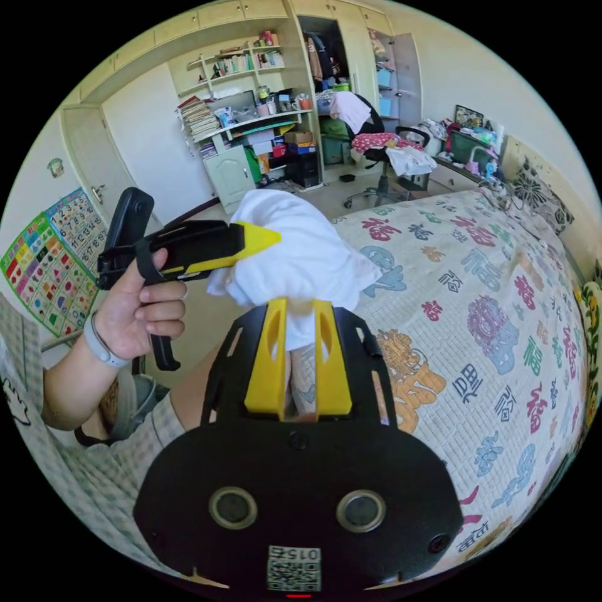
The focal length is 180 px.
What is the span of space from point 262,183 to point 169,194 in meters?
1.303

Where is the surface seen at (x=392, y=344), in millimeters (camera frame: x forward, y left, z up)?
(276, -152, -65)

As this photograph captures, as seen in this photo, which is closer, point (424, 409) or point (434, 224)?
point (424, 409)

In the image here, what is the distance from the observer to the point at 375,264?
14.93 inches

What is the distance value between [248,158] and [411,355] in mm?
2182

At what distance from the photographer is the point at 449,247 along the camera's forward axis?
0.389 metres

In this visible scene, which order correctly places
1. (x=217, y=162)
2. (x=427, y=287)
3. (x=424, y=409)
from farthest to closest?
(x=217, y=162)
(x=427, y=287)
(x=424, y=409)

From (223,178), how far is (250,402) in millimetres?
2063

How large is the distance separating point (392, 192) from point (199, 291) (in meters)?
1.930

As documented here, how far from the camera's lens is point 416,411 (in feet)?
0.687

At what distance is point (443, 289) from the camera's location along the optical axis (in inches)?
12.60

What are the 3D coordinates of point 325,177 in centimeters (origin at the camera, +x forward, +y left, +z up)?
(185.3, -27.6, 158.4)

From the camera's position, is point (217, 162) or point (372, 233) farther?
point (217, 162)

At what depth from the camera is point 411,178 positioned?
1.397m

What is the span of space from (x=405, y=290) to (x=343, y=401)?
0.341 m

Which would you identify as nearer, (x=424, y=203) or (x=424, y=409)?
(x=424, y=409)

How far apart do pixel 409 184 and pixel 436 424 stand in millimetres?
2086

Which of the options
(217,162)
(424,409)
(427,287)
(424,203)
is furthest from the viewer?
(217,162)

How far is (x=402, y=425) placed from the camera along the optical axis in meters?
0.203

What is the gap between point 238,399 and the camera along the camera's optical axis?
0.061m

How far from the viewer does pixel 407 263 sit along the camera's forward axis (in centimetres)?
37.3

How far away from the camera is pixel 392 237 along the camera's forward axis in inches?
16.96

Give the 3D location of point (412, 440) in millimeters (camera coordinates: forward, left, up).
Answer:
(42, -36, -44)
